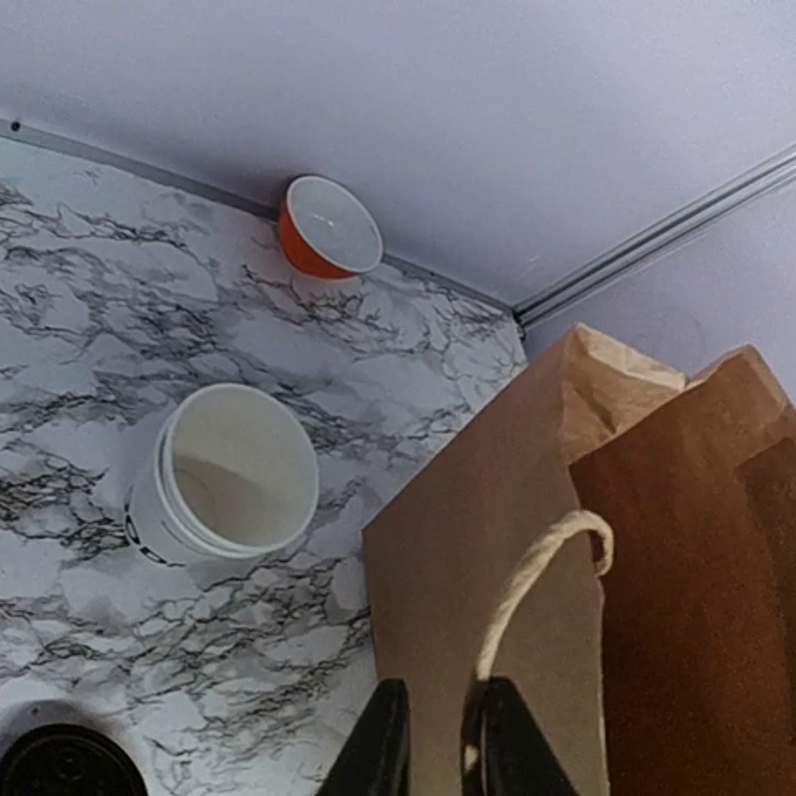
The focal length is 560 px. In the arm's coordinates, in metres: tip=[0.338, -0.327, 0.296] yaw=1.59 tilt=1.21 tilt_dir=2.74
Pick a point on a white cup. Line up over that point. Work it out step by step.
White cup: at (226, 488)
Spot straight below the gripper: (90, 691)
Gap right in the image ≈ 0.053 m
Gap up in the image ≈ 0.143 m
Image right, in the arm's axes = (cos(yaw), sin(yaw)) = (cos(1.59), sin(1.59)) = (-0.019, 1.000)
Image up, in the arm's axes = (-sin(yaw), cos(yaw)) = (-1.000, -0.019)
Move = gap right * image right + gap up * image up = 0.053 * (-0.019, 1.000) + 0.143 * (-1.000, -0.019) = (-0.144, 0.050) m
Goal = tip + move = (0.338, -0.327) + (-0.144, 0.050) = (0.194, -0.277) m
Distance to move = sqrt((-0.144)^2 + 0.050^2) = 0.152 m
Lined up before moving (within 0.02 m)? 0.152 >= 0.02, so no
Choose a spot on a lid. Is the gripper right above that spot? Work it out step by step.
Lid: at (60, 758)
Spot straight below the gripper: (90, 691)
Gap right in the image ≈ -0.015 m
Gap up in the image ≈ -0.044 m
Image right, in the arm's axes = (cos(yaw), sin(yaw)) = (cos(1.59), sin(1.59)) = (-0.019, 1.000)
Image up, in the arm's axes = (-sin(yaw), cos(yaw)) = (-1.000, -0.019)
Move = gap right * image right + gap up * image up = -0.015 * (-0.019, 1.000) + (-0.044) * (-1.000, -0.019) = (0.044, -0.014) m
Goal = tip + move = (0.338, -0.327) + (0.044, -0.014) = (0.382, -0.341) m
Distance to move = sqrt(0.044^2 + (-0.014)^2) = 0.046 m
Lined up (within 0.02 m)? 0.046 >= 0.02, so no
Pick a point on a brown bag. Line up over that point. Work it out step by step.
Brown bag: at (735, 581)
Spot straight below the gripper: (90, 691)
Gap right in the image ≈ 0.188 m
Gap up in the image ≈ 0.053 m
Image right, in the arm's axes = (cos(yaw), sin(yaw)) = (cos(1.59), sin(1.59)) = (-0.019, 1.000)
Image up, in the arm's axes = (-sin(yaw), cos(yaw)) = (-1.000, -0.019)
Move = gap right * image right + gap up * image up = 0.188 * (-0.019, 1.000) + 0.053 * (-1.000, -0.019) = (-0.057, 0.187) m
Goal = tip + move = (0.338, -0.327) + (-0.057, 0.187) = (0.281, -0.140) m
Distance to move = sqrt((-0.057)^2 + 0.187^2) = 0.195 m
Lined up before moving (within 0.02 m)? 0.195 >= 0.02, so no
